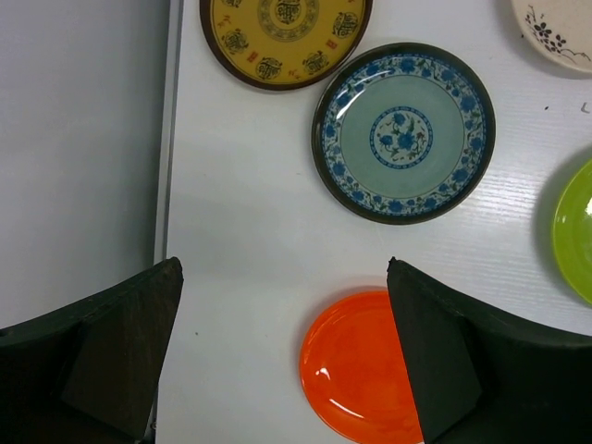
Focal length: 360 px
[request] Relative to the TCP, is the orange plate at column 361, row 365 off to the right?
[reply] yes
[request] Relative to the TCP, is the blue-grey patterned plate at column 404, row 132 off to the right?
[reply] yes
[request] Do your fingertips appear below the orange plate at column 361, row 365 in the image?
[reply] no
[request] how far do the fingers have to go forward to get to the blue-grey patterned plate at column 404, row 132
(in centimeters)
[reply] approximately 18.1 cm
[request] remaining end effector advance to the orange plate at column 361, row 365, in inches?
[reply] approximately 1.4 in
